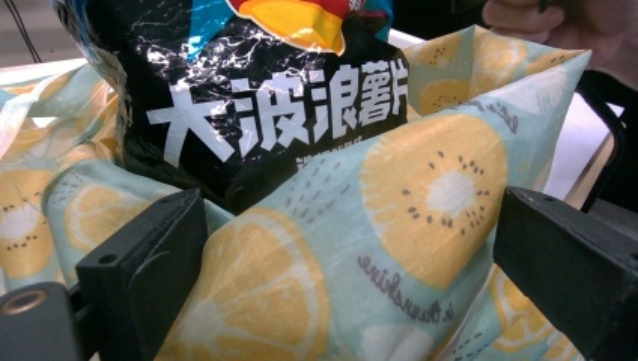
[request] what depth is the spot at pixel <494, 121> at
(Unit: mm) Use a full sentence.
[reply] The distance between the lens and the spot at pixel <494, 121> is 83 mm.
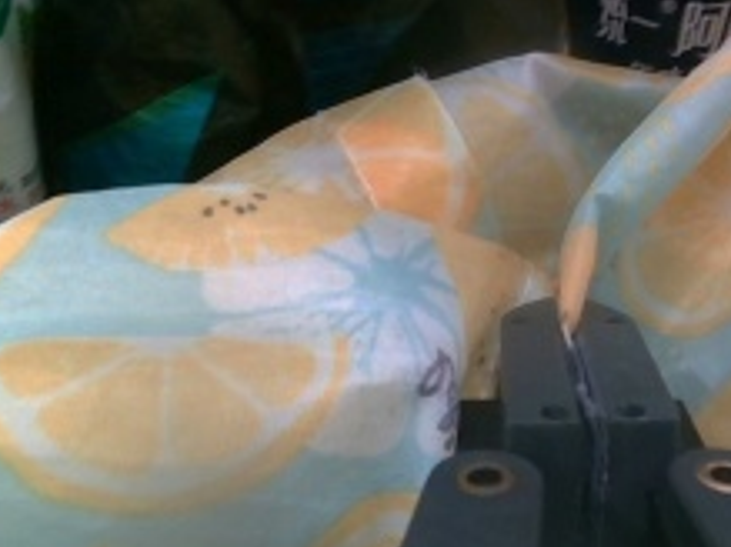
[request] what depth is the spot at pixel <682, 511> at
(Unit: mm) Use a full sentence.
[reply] The distance between the lens and the spot at pixel <682, 511> is 63 mm.
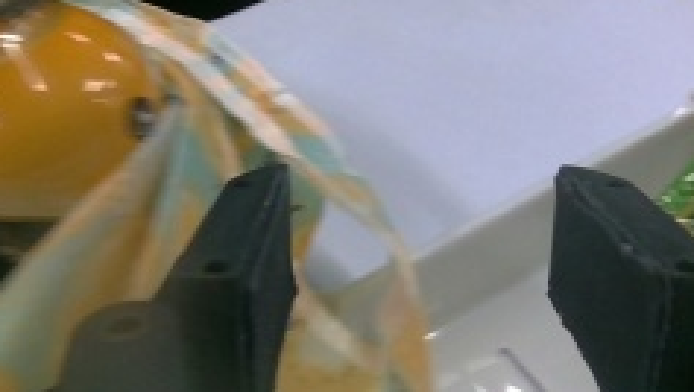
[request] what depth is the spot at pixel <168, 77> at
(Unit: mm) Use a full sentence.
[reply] The distance between the lens and the spot at pixel <168, 77> is 158 mm.
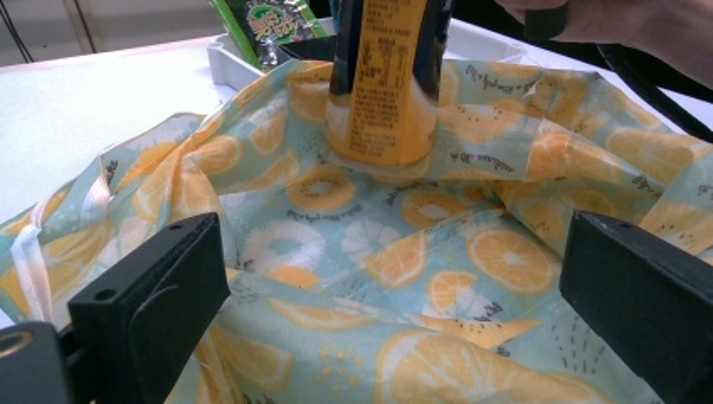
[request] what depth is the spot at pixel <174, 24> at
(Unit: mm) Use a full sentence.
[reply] The distance between the lens and the spot at pixel <174, 24> is 1314 mm.
